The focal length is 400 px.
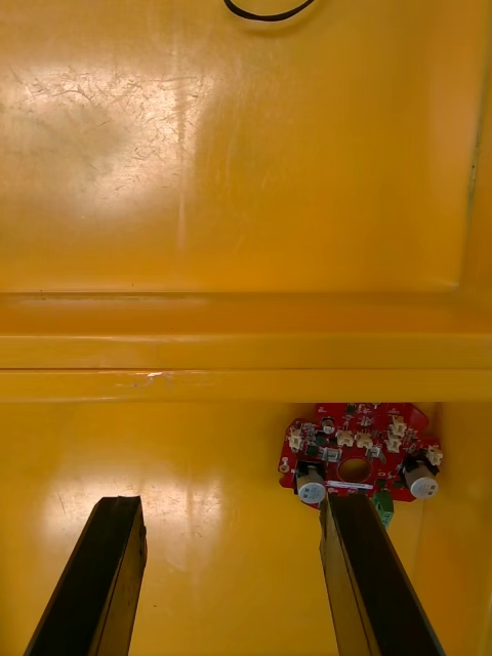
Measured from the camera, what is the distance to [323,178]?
20.8 centimetres

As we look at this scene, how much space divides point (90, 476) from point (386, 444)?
0.592 feet

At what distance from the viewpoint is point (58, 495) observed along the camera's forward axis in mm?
254

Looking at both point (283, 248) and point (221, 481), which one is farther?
point (221, 481)

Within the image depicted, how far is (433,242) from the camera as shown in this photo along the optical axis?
21.6 centimetres

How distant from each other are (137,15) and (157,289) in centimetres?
13.3

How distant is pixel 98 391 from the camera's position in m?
0.169

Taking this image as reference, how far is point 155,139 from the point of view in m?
0.205

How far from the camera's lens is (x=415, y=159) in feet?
0.675

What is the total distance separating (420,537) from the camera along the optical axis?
25.9 centimetres

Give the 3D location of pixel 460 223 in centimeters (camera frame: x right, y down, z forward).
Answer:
(12.0, -5.0, 21.3)

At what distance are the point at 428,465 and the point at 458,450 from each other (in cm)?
1.9

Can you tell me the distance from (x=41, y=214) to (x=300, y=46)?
15.7 centimetres

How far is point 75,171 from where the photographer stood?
208mm

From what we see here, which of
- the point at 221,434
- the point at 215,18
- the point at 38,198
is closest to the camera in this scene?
the point at 215,18

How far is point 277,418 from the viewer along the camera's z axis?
0.240 meters

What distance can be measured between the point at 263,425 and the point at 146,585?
0.144 m

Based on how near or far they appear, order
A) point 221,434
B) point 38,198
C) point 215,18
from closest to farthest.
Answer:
point 215,18 < point 38,198 < point 221,434

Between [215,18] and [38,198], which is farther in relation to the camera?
[38,198]

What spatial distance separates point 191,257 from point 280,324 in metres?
0.071

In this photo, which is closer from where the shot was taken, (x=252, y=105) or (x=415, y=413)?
(x=252, y=105)

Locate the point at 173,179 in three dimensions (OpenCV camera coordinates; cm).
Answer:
(-3.2, -7.2, 20.9)

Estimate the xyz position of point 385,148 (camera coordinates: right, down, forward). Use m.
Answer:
(0.077, -0.087, 0.205)
